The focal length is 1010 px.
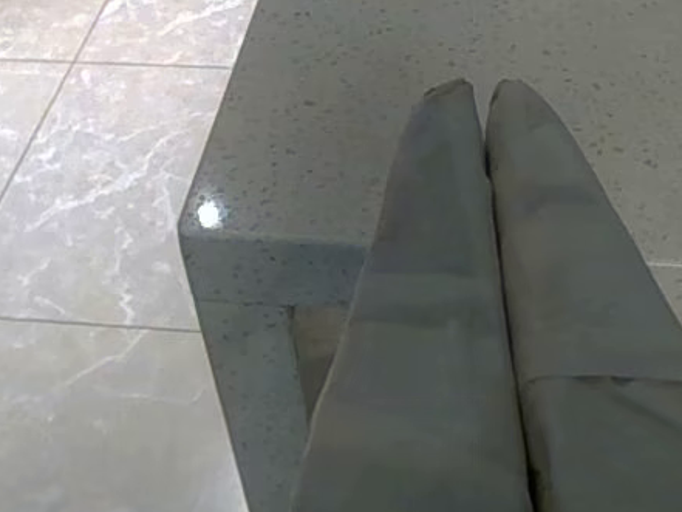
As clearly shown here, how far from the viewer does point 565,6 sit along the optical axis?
490 millimetres

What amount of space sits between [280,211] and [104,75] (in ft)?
5.356

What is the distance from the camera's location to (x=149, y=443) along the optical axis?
4.638ft

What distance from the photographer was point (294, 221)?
42.2 cm

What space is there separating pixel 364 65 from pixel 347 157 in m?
0.060

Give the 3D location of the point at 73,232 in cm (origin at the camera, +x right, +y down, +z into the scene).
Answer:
(-44.6, -4.2, 169.7)

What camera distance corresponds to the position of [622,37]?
1.546 ft

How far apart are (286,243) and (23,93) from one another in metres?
1.606

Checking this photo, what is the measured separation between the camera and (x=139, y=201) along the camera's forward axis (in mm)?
1733

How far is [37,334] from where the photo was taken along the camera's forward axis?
5.067ft

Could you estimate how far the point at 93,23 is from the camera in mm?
2084

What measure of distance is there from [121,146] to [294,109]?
1.427 meters

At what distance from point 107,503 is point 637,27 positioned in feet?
3.559

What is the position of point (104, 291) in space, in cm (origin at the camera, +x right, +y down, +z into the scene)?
(-37.2, 5.3, 160.7)

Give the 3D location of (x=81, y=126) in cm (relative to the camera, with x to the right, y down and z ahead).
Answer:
(-48.2, -24.4, 187.1)

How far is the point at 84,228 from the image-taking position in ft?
5.582

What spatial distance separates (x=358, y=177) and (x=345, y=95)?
53mm

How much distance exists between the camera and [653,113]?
1.435ft
